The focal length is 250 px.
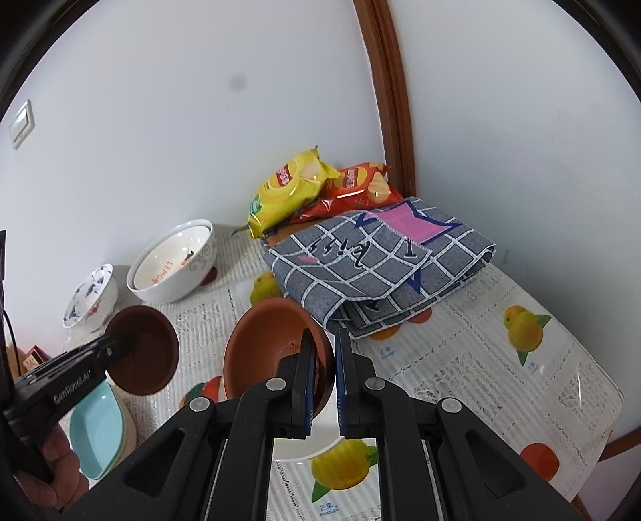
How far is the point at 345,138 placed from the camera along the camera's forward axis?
50.2 cm

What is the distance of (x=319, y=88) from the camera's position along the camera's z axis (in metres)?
0.41

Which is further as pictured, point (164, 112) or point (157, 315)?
point (164, 112)

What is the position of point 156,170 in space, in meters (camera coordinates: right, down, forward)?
(-0.333, -0.203, 0.370)

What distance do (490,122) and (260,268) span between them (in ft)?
1.52

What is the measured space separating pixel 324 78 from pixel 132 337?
0.55m

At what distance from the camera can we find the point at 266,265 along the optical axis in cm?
39.4

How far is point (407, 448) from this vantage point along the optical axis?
0.155 ft

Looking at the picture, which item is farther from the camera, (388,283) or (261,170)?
(261,170)

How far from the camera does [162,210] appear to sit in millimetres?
419

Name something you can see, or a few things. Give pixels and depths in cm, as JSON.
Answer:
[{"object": "orange-brown bowl", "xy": [268, 348], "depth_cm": 13.3}]

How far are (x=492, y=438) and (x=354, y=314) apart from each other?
8.44 inches

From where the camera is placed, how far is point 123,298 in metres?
0.42

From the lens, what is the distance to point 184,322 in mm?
329

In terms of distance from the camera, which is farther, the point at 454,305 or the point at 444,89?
the point at 444,89

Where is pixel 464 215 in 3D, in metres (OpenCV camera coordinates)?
(0.297, -0.125, 0.460)

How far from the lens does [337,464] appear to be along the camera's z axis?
0.17 metres

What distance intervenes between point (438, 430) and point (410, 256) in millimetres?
263
